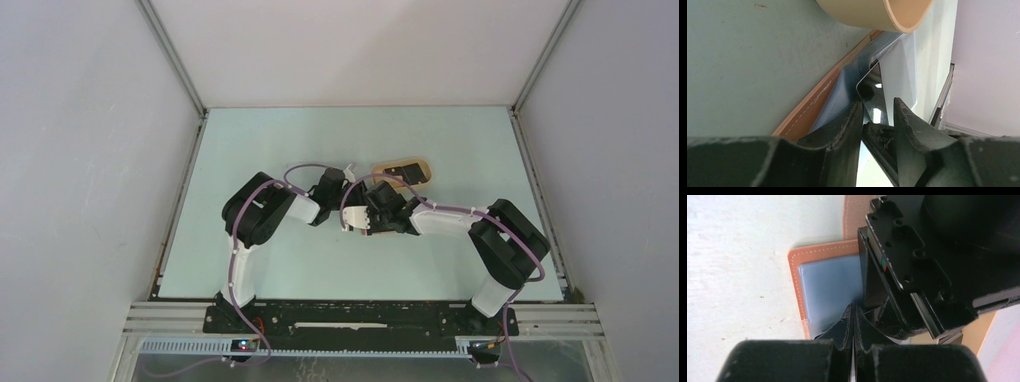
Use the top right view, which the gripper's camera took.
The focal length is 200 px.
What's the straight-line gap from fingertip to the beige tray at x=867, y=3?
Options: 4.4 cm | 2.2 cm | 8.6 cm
8.6 cm
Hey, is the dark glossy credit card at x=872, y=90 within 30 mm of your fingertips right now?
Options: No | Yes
Yes
